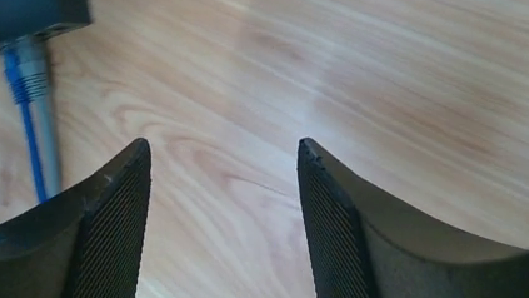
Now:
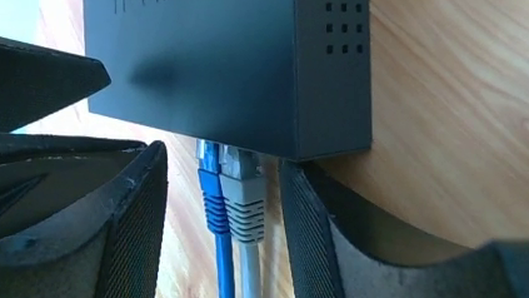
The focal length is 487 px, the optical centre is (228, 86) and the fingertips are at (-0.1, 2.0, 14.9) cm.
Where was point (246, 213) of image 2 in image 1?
[37, 78]
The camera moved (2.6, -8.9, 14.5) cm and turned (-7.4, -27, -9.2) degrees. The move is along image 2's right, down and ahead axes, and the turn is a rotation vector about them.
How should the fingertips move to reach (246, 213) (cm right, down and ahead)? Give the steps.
In image 1: (37, 78)
Lens distortion: small
Without the rotation = (37, 78) rotated by (7.4, 27, 9.2) degrees = (283, 5)
Shift in y = 5 - 213 = -208 px
Pixels from centre = 5 - 86 = -81 px
Depth = (focal length * move down - pixels from centre * move ahead) / shift = (487 * (-8.9) - (-81) * 14.5) / (-208) = (-4334.3 - (-1174.5)) / (-208) = -3159.8 / (-208) = 15.2 cm
Right of the camera = (x - centre x) * depth / focal length = (246 - 228) * 15.2 / 487 = 0.6 cm
Down from the camera = (y - centre y) * depth / focal length = (213 - 86) * 15.2 / 487 = 4.0 cm
From the fingertips = (right, down, depth) - fingertips = (0.6, 4.0, 15.2) - (-0.1, 2.0, 14.9) = (0.7, 2.0, 0.3) cm
Would the fingertips close on that exact spot? maybe
